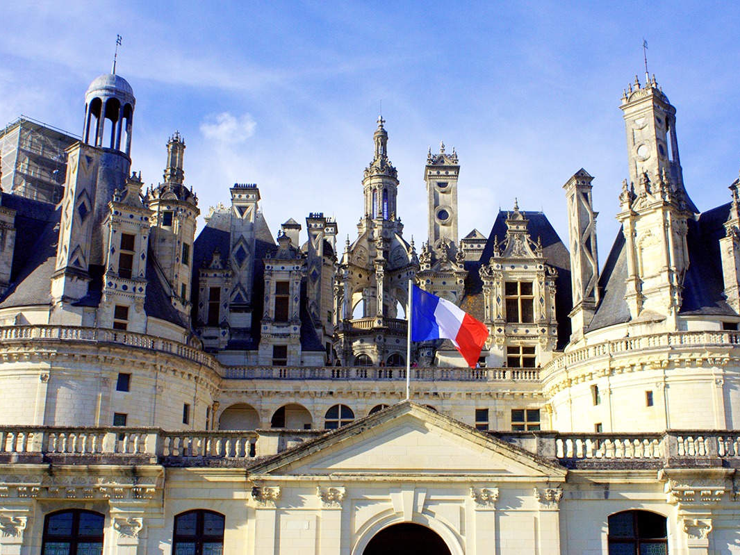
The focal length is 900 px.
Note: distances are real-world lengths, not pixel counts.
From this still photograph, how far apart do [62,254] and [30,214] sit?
16.9 feet

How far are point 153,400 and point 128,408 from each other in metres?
1.11

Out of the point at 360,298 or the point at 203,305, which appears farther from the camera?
the point at 360,298

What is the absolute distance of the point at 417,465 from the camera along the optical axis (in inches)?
868

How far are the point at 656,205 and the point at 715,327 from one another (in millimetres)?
5523

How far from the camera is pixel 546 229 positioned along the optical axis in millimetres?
45926

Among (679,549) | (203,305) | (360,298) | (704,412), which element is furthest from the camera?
(360,298)

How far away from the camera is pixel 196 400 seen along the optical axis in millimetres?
37397

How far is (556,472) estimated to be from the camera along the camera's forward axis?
21650 millimetres

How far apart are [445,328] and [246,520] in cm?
896

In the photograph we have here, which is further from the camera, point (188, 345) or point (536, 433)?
point (188, 345)

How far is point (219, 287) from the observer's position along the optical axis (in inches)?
1714

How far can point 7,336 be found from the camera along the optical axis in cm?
3431

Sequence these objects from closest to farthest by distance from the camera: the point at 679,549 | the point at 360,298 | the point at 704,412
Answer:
1. the point at 679,549
2. the point at 704,412
3. the point at 360,298

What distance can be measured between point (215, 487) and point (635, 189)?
25.0 meters

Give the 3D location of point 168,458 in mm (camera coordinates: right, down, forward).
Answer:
(-4910, 4420, 22116)

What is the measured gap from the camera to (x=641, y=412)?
110ft

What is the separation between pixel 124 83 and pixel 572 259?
23.2 meters

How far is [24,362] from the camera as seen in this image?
3398cm

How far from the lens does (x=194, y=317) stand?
43047mm

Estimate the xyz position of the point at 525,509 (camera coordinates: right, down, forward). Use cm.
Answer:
(376, 560, 2174)

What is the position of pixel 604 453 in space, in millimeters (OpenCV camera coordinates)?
(5834, 4384, 22327)

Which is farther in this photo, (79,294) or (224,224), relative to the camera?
(224,224)
